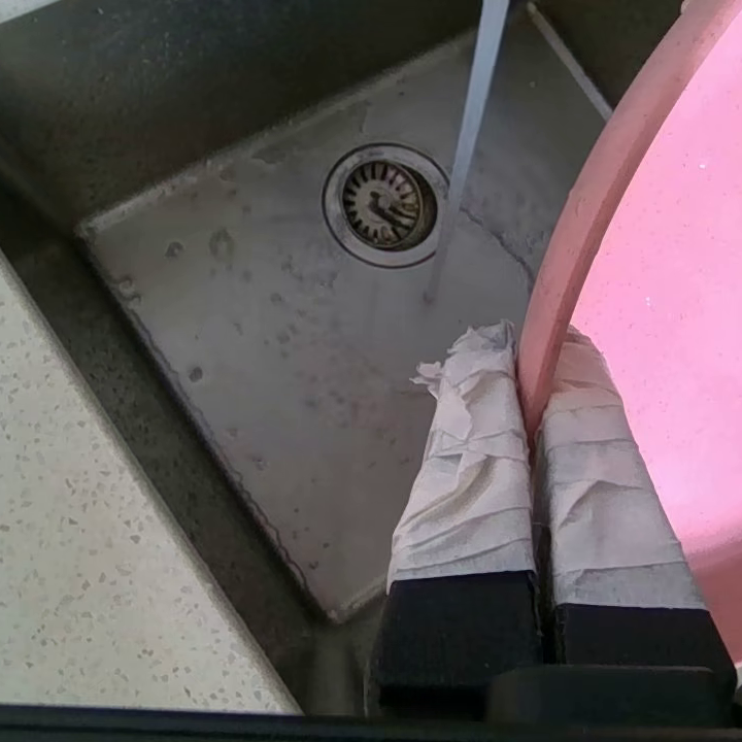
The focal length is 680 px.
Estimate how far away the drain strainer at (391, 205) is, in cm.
57.4
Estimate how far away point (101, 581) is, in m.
0.283
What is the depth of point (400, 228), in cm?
57.5
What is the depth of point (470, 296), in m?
0.577
